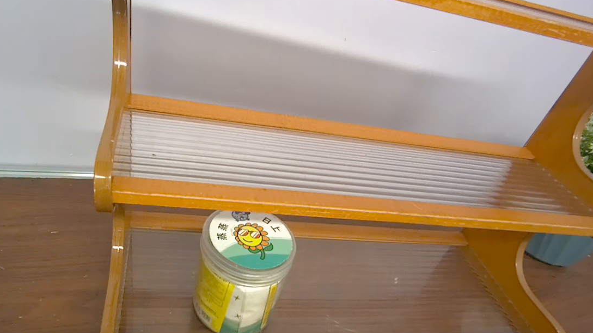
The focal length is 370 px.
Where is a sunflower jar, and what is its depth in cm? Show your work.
Position in the image: (245, 241)
Edges: (199, 270), (283, 279)
Span in pixels = √((283 − 199)² + (279 − 270)²) = 84 px
Real span ≈ 7.3 cm
Depth = focal length × real span / span in pixels = 370 × 7.3 / 84 = 32.2 cm
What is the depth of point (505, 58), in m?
0.566
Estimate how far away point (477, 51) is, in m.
0.549
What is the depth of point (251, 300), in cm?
31.5
